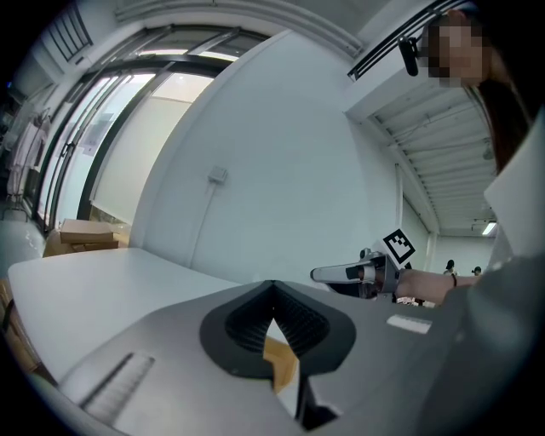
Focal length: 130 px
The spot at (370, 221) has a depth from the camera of 101.6 centimetres.
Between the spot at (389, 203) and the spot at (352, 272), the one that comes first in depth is the spot at (352, 272).
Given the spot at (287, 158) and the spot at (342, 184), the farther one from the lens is the spot at (342, 184).
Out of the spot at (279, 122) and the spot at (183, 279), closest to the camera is the spot at (183, 279).
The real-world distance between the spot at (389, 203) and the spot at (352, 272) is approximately 157.7 centimetres.
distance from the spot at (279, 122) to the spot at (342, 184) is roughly 66.7 centimetres
